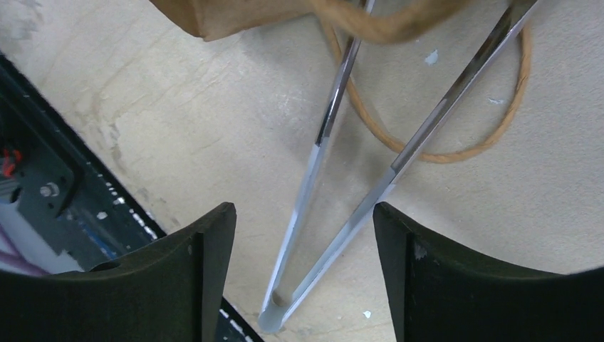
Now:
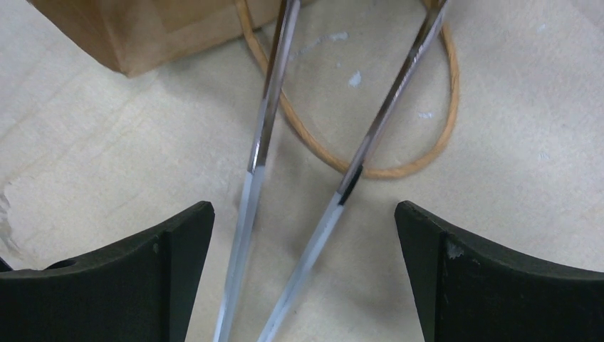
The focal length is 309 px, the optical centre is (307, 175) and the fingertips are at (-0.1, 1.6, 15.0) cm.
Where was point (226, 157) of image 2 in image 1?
[299, 117]
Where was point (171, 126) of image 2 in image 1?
[251, 82]
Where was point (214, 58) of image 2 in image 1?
[292, 26]
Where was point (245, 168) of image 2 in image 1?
[314, 133]
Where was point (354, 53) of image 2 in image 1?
[435, 30]
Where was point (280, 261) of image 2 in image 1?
[336, 213]
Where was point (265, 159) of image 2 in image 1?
[329, 132]
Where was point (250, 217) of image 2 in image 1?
[310, 184]
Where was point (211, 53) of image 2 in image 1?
[288, 24]
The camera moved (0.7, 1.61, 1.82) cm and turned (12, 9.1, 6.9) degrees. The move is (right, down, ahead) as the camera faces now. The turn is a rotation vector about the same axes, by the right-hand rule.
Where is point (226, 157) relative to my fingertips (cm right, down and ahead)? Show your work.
In image 1: (299, 117)
Lens distortion: small
With the camera's turn undone = (299, 117) rotated by (-12, -9.1, -6.9) degrees = (247, 186)
Disparity in y = 186 - 157 = 29 px
Pixels from centre = 186 - 175 = 11 px
Depth = (focal length × move down - pixels from centre × move ahead) / disparity = (309 × 1.61 - 11 × 1.82) / 29 = (497.49 - 20.02) / 29 = 477.47 / 29 = 16.5 cm
Right of the camera = (x - centre x) × depth / focal length = (226 - 307) × 16.5 / 309 = -4.3 cm
Down from the camera = (y - centre y) × depth / focal length = (157 - 175) × 16.5 / 309 = -1.0 cm
Offset = (right, down, depth) - fingertips = (-4.3, -1.0, 16.5) - (-0.1, 1.6, 15.0) = (-4.2, -2.6, 1.5) cm
If I closed now, would that point be between the fingertips? no
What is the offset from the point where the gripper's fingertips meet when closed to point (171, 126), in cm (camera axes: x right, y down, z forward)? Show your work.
In image 1: (251, 82)
Lens distortion: small
With the camera's turn undone = (251, 82) rotated by (-12, -9.1, -6.9) degrees = (194, 157)
Disparity in y = 157 - 126 = 31 px
Pixels from centre = 157 - 175 = -18 px
Depth = (focal length × move down - pixels from centre × move ahead) / disparity = (309 × 1.61 - (-18) × 1.82) / 31 = (497.49 - (-32.76)) / 31 = 530.25 / 31 = 17.1 cm
Right of the camera = (x - centre x) × depth / focal length = (171 - 307) × 17.1 / 309 = -7.5 cm
Down from the camera = (y - centre y) × depth / focal length = (126 - 175) × 17.1 / 309 = -2.7 cm
Offset = (right, down, depth) - fingertips = (-7.5, -2.7, 17.1) - (-0.1, 1.6, 15.0) = (-7.4, -4.3, 2.1) cm
If I closed now, would that point be between the fingertips? no
